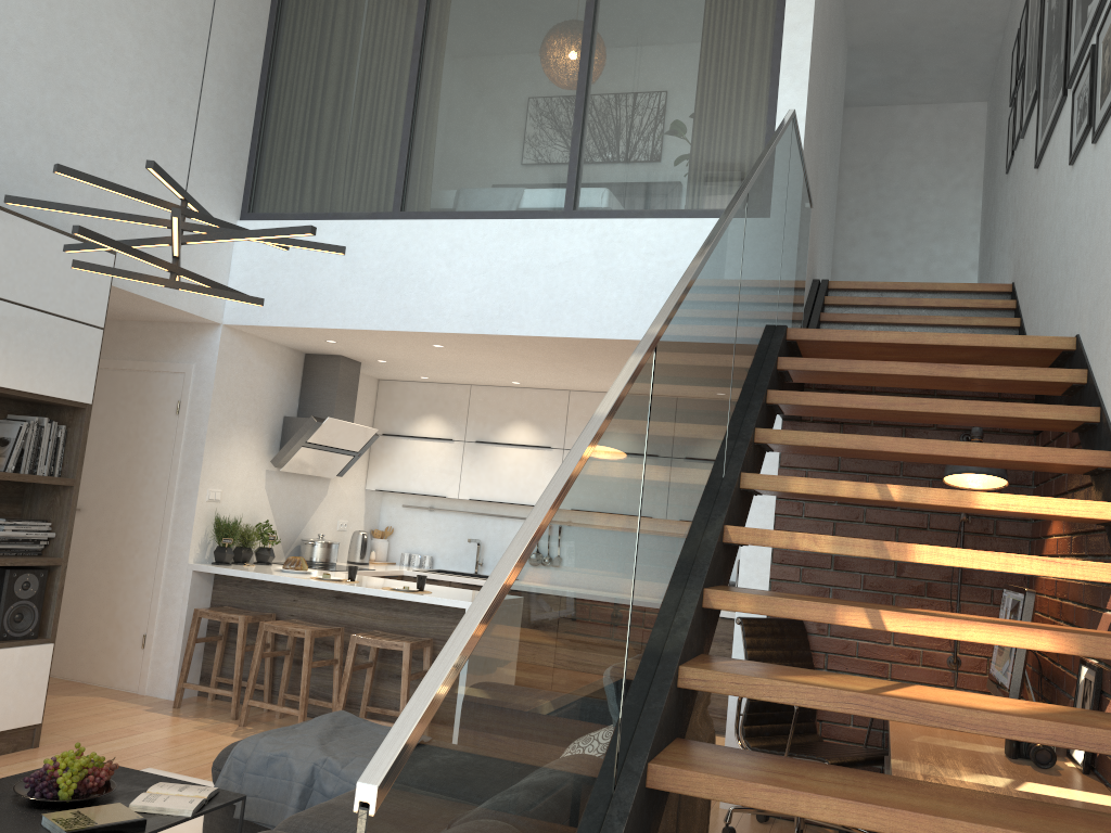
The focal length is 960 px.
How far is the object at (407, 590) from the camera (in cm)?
578.2
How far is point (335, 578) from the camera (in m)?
5.980
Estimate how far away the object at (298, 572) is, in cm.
627.9
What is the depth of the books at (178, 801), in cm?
306.9
